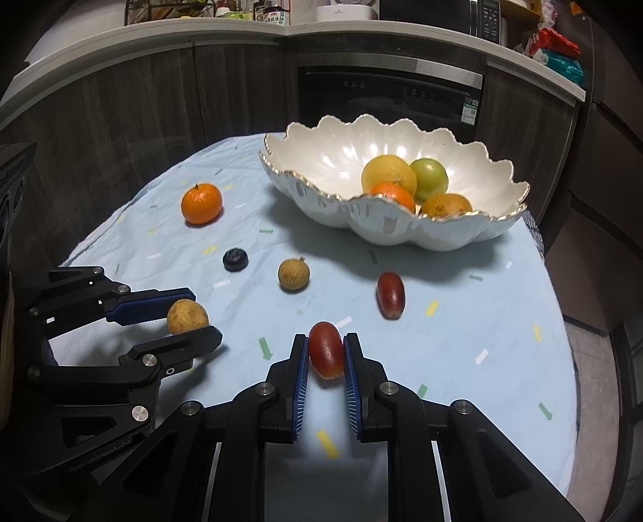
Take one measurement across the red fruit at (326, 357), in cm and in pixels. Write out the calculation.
Actual size ≈ 2.9 cm
Endpoints: (322, 321), (329, 379)
Apparent size = √((329 - 322)² + (379 - 321)²) = 58 px
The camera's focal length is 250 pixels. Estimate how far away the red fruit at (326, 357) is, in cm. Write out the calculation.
Depth = focal length · actual size / apparent size = 250 · 2.9 / 58 = 12.5 cm
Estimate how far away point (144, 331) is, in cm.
14.4
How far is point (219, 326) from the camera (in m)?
0.153
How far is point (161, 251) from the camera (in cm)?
20.6
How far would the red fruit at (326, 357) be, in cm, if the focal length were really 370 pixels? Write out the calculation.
Depth = focal length · actual size / apparent size = 370 · 2.9 / 58 = 18.5 cm
